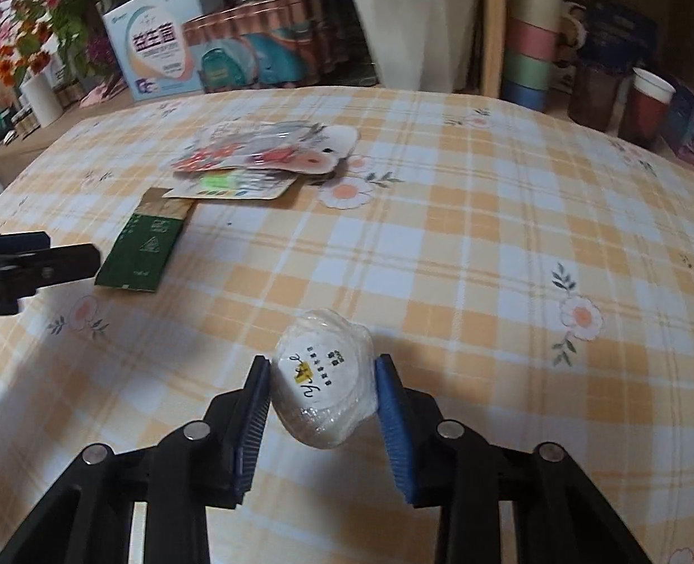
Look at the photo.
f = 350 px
Which one's further back, the checked tablecloth at [491, 258] or the wooden shelf at [493, 33]?
the wooden shelf
Which one's further back, the spot at [445, 63] or the spot at [261, 178]?
the spot at [445, 63]
Which one's further back, the spot at [311, 178] or the spot at [397, 436]?
the spot at [311, 178]
